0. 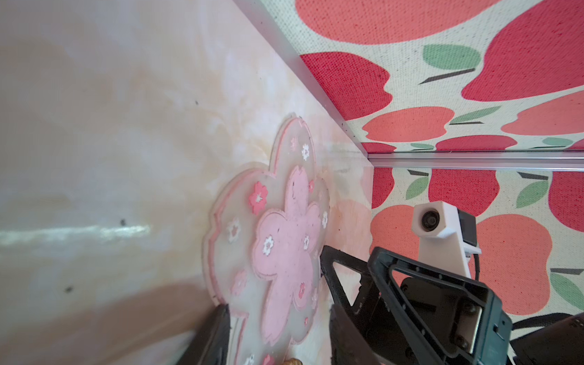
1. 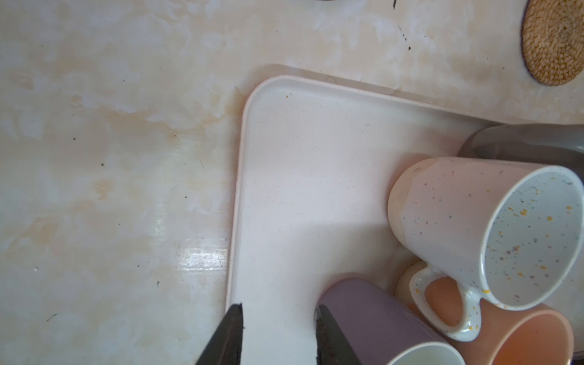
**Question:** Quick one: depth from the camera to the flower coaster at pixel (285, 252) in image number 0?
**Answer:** 149 millimeters

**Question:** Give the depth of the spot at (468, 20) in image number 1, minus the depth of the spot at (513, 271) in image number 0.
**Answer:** -274 millimeters

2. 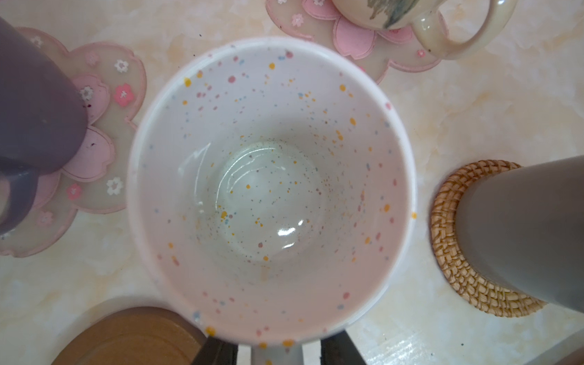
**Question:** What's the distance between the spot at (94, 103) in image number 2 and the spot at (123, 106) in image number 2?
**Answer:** 21 millimeters

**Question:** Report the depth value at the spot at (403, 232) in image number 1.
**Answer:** 207 millimeters

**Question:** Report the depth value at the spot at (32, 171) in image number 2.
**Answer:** 131 millimeters

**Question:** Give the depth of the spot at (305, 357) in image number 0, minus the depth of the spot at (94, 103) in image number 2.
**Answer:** 29 millimeters

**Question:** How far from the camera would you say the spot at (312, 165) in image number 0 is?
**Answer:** 186 millimeters

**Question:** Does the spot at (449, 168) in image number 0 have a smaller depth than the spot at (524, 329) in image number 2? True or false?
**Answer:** false

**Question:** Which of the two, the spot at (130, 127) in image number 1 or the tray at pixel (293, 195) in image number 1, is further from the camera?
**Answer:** the tray at pixel (293, 195) in image number 1

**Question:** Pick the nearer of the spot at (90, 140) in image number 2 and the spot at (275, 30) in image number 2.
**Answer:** the spot at (90, 140) in image number 2

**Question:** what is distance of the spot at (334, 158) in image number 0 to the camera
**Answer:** 247 millimeters

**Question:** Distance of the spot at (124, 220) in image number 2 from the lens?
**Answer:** 156 millimeters

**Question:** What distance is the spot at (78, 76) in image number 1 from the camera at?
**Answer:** 147 millimeters

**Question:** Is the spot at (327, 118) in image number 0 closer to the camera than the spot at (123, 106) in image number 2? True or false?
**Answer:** false

